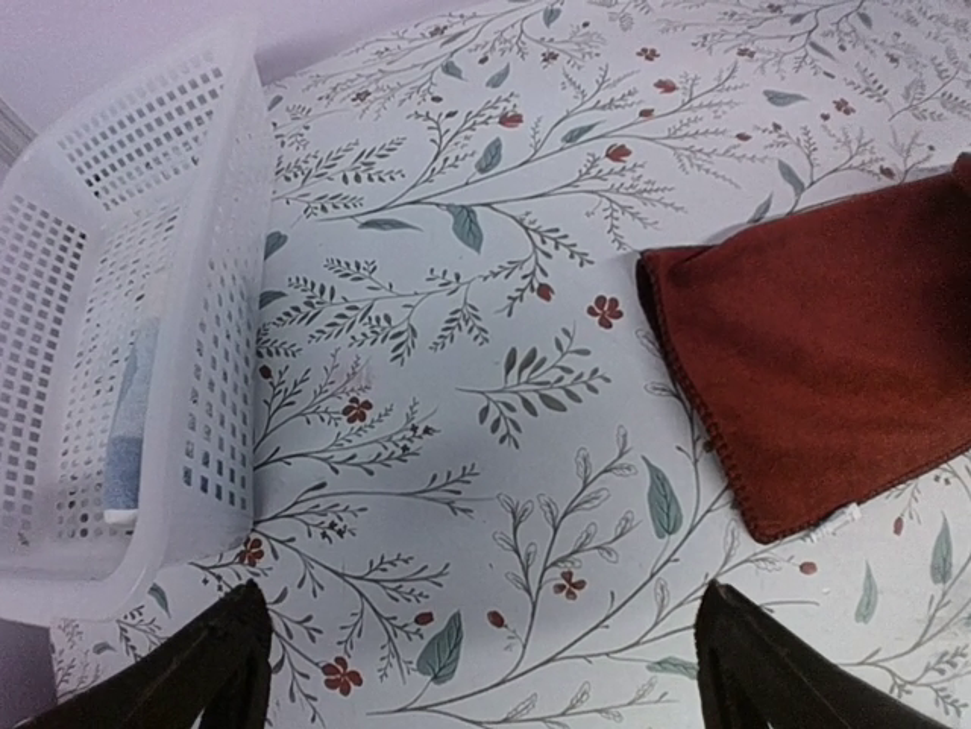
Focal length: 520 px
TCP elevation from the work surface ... 4 inches
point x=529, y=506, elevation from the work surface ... 0 inches
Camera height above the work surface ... 9 inches
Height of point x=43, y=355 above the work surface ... 1 inch
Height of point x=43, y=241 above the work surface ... 2 inches
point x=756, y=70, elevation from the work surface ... 0 inches
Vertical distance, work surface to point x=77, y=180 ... 2 inches
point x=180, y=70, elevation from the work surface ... 3 inches
